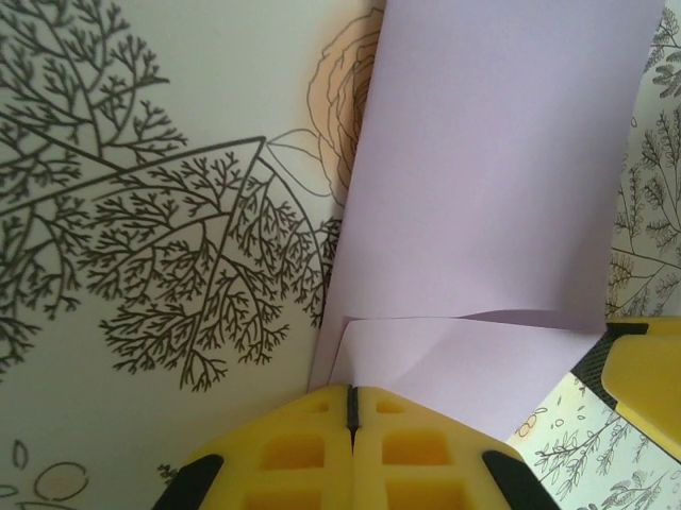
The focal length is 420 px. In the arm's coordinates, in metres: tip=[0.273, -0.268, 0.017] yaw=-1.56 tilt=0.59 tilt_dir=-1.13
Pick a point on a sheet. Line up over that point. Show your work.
Sheet: at (500, 191)
Where the gripper would land: (346, 401)
Offset right in the picture ≈ 0.045 m
Offset up in the picture ≈ 0.047 m
Picture right, in the arm's axes = (cos(yaw), sin(yaw)) = (cos(-1.56), sin(-1.56)) = (0.011, -1.000)
Picture up, in the arm's axes = (-sin(yaw), cos(yaw)) = (1.000, 0.011)
Move = offset right × picture right + offset up × picture up = 0.045 × (0.011, -1.000) + 0.047 × (1.000, 0.011) = (0.047, -0.044) m
Target = tip + move = (0.273, -0.268) + (0.047, -0.044) = (0.320, -0.312) m
Distance to move = √(0.047² + (-0.044)²) = 0.064 m
Lined up before the move (within 0.02 m)? 0.064 ≥ 0.02, so no
